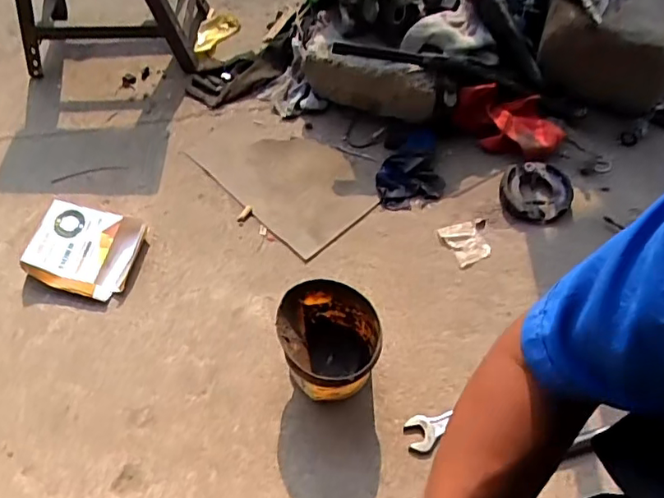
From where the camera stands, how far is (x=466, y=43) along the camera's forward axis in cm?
82.1

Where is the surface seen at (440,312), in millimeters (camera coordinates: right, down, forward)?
(148, 87, 764)

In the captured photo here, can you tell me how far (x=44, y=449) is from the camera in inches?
26.42

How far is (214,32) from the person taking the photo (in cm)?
101.3

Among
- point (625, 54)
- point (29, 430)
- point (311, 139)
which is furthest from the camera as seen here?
point (311, 139)

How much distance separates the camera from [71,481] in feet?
2.138

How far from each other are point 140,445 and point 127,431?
0.082 feet

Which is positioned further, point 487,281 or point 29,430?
point 487,281

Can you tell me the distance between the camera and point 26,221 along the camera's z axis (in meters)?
0.810

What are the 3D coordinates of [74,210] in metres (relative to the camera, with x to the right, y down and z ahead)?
(-0.370, -0.055, 0.799)

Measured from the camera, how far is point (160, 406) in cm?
69.4

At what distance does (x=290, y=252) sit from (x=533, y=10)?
1.679ft

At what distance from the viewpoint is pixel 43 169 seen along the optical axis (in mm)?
867

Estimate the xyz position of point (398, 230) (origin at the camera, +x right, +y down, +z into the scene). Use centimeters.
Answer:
(10.0, -2.8, 82.9)

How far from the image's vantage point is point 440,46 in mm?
806

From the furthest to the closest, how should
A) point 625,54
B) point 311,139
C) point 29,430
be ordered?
1. point 311,139
2. point 625,54
3. point 29,430

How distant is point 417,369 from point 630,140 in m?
0.487

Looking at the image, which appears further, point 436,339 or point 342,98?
point 342,98

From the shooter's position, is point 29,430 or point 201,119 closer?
point 29,430

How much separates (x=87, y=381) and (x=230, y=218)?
299mm

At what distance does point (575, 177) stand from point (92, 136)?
0.754 meters

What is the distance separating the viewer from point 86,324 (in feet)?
2.454

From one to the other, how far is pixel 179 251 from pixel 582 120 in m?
0.640
